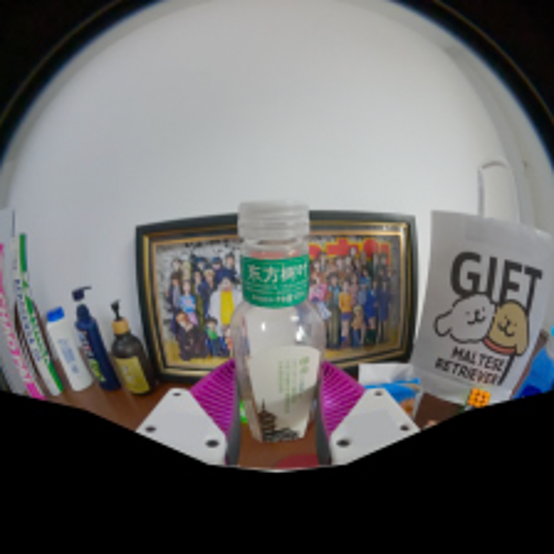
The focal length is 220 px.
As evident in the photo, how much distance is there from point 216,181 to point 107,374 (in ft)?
1.613

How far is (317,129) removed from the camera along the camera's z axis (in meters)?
0.415

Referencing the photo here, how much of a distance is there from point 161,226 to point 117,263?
0.201 m

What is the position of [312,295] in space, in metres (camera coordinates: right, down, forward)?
(0.067, 0.038, 0.415)

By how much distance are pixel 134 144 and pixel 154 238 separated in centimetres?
28.8

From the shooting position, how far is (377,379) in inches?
10.62

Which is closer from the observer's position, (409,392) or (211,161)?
(409,392)

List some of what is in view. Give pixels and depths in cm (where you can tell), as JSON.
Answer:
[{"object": "white box printed GIFT", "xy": [483, 310]}, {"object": "brown tabletop", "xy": [149, 396], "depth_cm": 33.7}, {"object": "clear plastic water bottle", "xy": [275, 310]}]

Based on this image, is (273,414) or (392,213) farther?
(392,213)

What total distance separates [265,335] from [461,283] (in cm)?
34.6

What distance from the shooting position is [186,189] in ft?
1.375

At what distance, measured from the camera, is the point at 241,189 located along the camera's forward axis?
0.431 meters

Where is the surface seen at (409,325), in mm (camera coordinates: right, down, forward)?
(297, 112, 416)

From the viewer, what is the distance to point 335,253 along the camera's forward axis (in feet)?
1.379

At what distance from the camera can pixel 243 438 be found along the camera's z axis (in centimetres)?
26.9

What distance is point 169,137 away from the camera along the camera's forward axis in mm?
387

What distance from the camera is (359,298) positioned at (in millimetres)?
423

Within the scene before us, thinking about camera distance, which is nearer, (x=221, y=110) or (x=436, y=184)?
(x=221, y=110)
